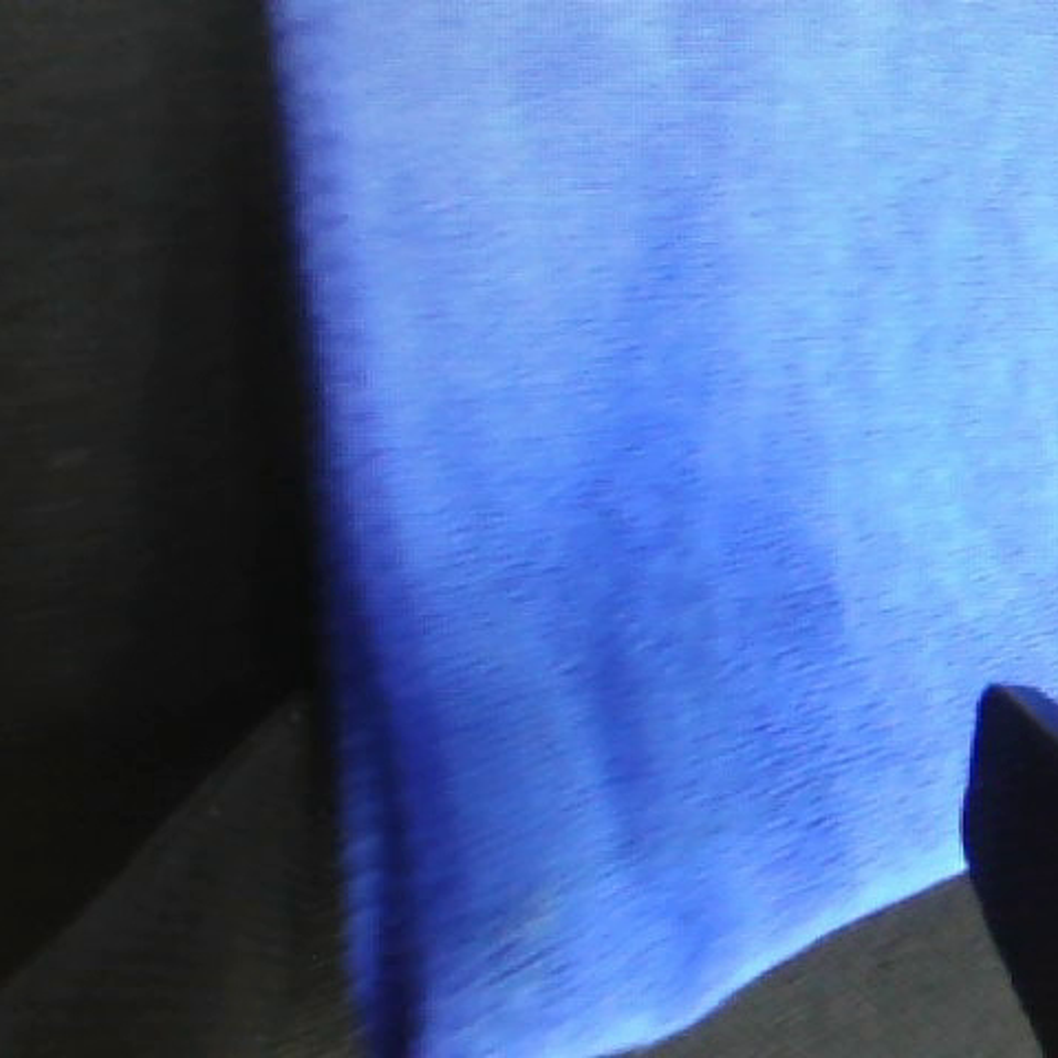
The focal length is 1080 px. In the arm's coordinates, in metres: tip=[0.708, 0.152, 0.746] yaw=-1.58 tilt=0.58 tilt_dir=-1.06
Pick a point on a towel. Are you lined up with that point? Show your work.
Towel: at (827, 441)
Where the gripper would land: (588, 734)
Offset right in the picture ≈ 0.043 m
Offset up in the picture ≈ 0.034 m
Picture right, in the arm's axes = (cos(yaw), sin(yaw)) = (cos(-1.58), sin(-1.58)) = (-0.009, -1.000)
Picture up, in the arm's axes = (-sin(yaw), cos(yaw)) = (1.000, -0.009)
Move = offset right × picture right + offset up × picture up = 0.043 × (-0.009, -1.000) + 0.034 × (1.000, -0.009) = (0.034, -0.043) m
New position = tip + move = (0.708, 0.152) + (0.034, -0.043) = (0.742, 0.109) m
Distance to move = √(0.034² + (-0.043)²) = 0.055 m
Lined up (within 0.02 m)? 0.055 ≥ 0.02, so no
